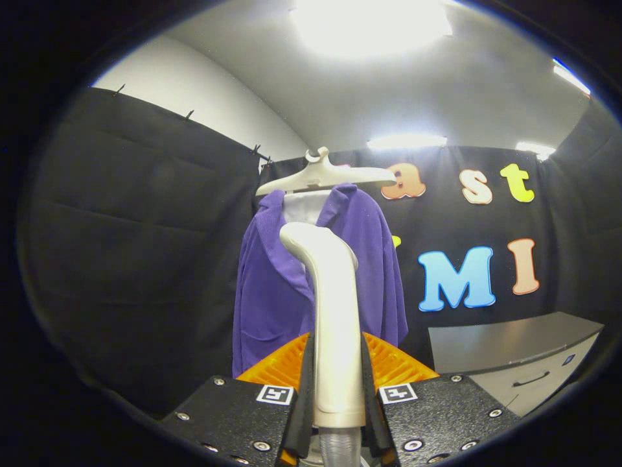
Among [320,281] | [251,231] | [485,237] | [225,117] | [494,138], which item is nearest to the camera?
[320,281]

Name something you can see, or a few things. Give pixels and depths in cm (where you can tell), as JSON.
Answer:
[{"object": "ribbed hose", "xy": [339, 447]}, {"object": "purple garment", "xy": [271, 292], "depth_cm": 42.7}, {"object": "grey cabinet", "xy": [517, 357]}, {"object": "pale hanger", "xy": [329, 176]}, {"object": "garment steamer", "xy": [332, 311], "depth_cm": 12.2}]

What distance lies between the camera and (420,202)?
923mm

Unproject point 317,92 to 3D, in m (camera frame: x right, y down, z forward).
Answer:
(0.013, -1.902, 1.972)

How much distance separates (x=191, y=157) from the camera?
3.083 feet

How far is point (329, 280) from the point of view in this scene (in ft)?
0.457

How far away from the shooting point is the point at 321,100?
2134mm

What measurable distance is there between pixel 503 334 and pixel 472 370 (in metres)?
0.219

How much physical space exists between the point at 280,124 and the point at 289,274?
107.76 inches

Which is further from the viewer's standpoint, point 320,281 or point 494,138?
point 494,138

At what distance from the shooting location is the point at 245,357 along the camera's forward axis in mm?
409

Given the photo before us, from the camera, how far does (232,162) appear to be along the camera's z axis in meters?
1.202

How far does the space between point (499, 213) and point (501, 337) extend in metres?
0.722

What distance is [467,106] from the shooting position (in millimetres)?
1580

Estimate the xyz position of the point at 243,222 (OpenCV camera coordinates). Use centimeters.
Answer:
(-38.5, -7.1, 116.2)

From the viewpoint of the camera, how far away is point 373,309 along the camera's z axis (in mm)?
350

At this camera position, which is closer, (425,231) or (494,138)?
(425,231)

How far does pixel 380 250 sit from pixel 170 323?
910 mm
